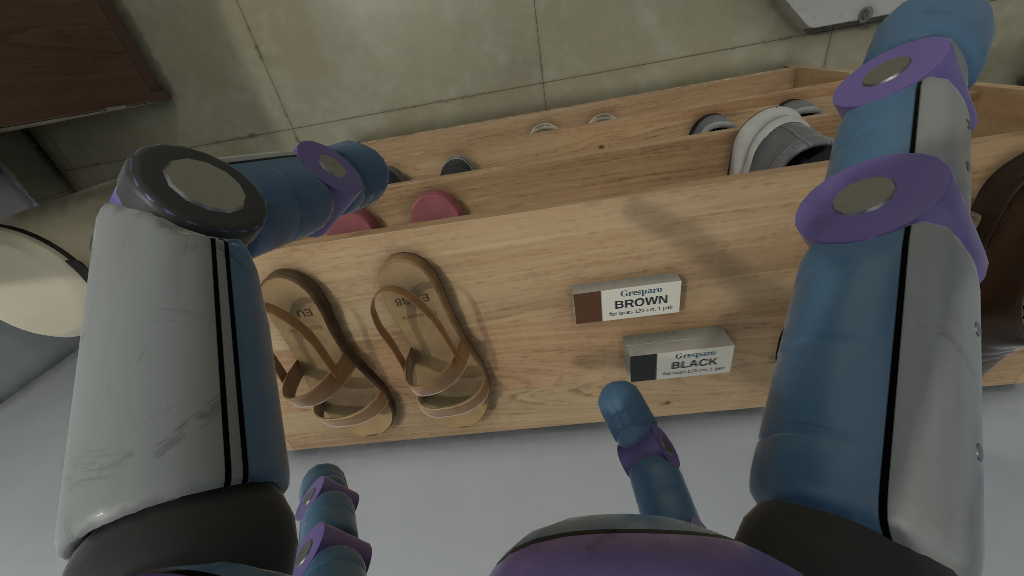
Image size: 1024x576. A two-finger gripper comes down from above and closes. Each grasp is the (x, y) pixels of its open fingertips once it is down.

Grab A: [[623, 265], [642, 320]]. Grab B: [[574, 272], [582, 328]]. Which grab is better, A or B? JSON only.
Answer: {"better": "A", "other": "off_balance"}

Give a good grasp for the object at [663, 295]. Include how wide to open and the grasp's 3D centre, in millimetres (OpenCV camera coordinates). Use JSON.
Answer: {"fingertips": [[621, 320], [629, 268]], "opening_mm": 66, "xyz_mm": [122, 8, 425]}

